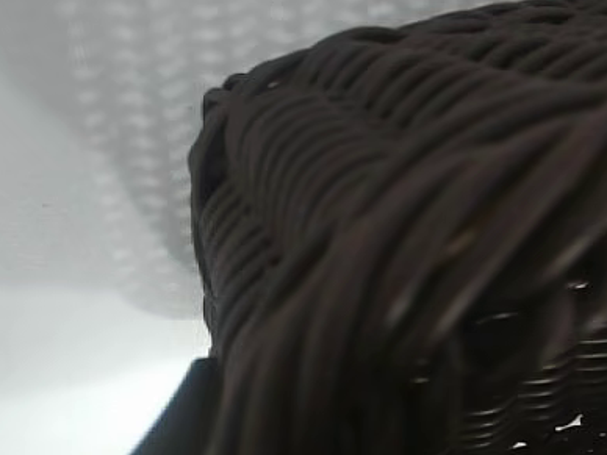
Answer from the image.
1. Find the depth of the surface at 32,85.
Roughly 7.8 in
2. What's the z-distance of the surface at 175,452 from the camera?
Roughly 3.5 in
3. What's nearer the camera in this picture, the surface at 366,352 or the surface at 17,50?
The surface at 366,352
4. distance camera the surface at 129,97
Roughly 8.0 in
